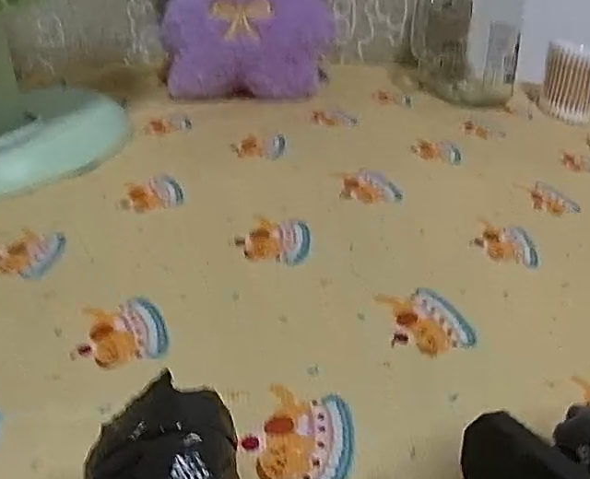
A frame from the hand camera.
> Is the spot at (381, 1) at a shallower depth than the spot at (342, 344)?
No
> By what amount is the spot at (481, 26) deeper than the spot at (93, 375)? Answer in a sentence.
Depth-wise, the spot at (481, 26) exceeds the spot at (93, 375) by 25.7 centimeters.
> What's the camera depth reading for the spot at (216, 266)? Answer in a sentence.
The estimated depth of the spot at (216, 266) from the camera is 24.4 centimeters.
